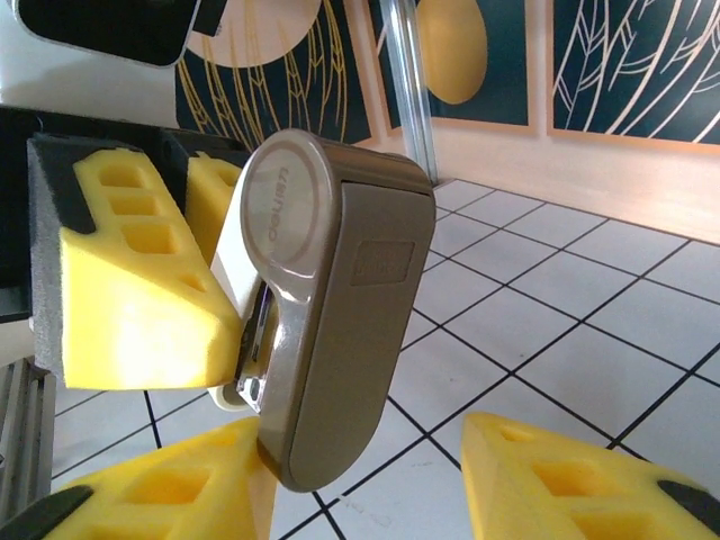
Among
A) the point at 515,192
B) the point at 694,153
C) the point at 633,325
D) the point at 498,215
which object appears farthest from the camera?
the point at 515,192

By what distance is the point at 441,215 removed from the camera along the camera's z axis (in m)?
0.71

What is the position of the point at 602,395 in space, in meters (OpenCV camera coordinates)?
(0.200, 0.100, 0.364)

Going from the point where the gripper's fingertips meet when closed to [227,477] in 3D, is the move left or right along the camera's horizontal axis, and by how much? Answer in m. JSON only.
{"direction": "left", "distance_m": 0.022}

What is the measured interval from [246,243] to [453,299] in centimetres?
45.7

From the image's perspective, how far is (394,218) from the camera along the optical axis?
0.240 feet

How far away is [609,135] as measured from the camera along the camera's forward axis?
54.6cm

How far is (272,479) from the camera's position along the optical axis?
86 millimetres

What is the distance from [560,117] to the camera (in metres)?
0.59

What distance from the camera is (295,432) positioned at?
7.5cm

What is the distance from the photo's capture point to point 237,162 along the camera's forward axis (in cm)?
13.9

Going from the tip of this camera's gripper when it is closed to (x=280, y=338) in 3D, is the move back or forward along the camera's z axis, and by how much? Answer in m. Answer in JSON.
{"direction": "back", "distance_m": 0.018}

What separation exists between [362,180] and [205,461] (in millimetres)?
52

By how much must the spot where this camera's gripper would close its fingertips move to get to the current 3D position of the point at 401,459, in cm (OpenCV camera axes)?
(3.1, 11.4, 26.3)

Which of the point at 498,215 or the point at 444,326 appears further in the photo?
the point at 498,215

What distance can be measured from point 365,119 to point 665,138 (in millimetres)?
458

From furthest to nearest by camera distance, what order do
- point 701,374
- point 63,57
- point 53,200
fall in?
1. point 701,374
2. point 63,57
3. point 53,200

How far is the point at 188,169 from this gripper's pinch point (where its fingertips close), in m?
0.09

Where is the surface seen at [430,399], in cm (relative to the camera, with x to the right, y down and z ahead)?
(6.4, 11.3, 40.0)

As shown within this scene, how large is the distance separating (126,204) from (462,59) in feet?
2.31

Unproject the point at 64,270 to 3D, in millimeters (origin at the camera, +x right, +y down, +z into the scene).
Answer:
(-56, -1, 84)

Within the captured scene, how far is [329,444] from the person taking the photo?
8.2 cm

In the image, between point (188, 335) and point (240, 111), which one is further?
point (240, 111)

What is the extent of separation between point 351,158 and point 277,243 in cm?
1.9

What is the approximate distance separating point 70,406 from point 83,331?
52.5 cm

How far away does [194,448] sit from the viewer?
0.248 feet

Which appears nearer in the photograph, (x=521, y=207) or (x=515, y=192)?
(x=521, y=207)
